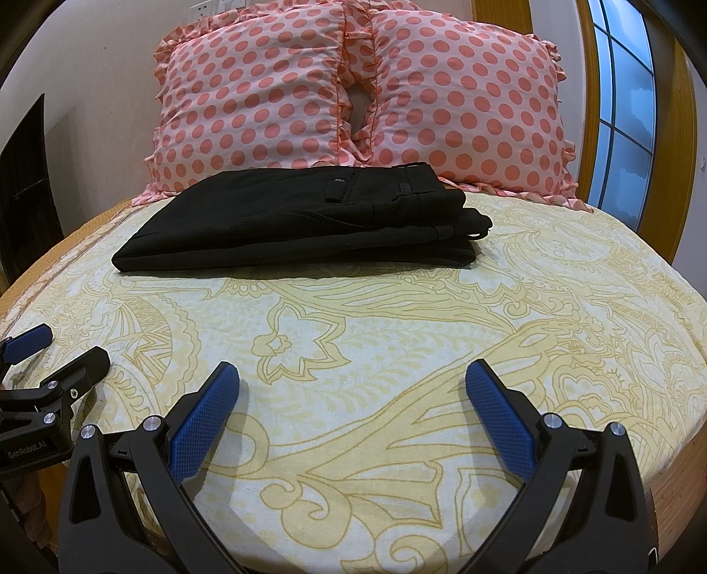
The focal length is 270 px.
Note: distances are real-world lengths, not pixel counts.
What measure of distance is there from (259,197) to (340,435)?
251 mm

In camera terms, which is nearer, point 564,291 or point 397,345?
point 397,345

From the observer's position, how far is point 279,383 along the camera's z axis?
0.111m

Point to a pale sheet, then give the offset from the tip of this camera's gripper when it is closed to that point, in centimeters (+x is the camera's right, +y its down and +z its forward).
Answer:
(398,353), offset (2.0, -0.5, -0.4)

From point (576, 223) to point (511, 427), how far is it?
0.399 meters

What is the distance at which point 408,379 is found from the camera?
0.113 meters

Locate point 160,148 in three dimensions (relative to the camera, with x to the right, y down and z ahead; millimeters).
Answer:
(-395, -286, 398)

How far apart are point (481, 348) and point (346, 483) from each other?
9.1cm

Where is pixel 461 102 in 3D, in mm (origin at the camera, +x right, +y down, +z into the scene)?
(172, -294, 332)

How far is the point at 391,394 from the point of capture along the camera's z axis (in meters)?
0.107

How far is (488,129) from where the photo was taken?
341mm

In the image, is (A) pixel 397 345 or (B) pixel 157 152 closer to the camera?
(A) pixel 397 345

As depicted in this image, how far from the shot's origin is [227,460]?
7.9cm

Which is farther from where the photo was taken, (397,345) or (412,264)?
(412,264)

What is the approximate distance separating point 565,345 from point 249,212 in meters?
0.266

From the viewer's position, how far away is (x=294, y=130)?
0.396 m

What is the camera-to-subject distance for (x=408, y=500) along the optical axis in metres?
0.069

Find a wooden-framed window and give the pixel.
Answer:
(628,111)

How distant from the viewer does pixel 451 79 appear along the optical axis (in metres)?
0.320
